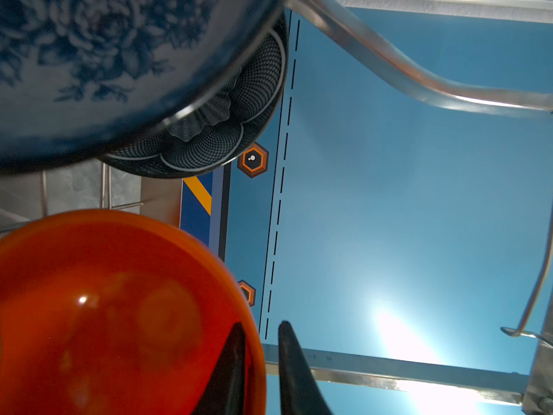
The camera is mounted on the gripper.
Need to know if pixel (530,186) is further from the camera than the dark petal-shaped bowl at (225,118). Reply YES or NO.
YES
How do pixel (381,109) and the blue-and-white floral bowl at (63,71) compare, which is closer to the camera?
the blue-and-white floral bowl at (63,71)
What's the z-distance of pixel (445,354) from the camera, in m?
about 0.383 meters
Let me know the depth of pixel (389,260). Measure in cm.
about 35.5 centimeters
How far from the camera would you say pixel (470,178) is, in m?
about 0.333 meters
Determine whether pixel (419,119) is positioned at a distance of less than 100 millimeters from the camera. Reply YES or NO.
NO
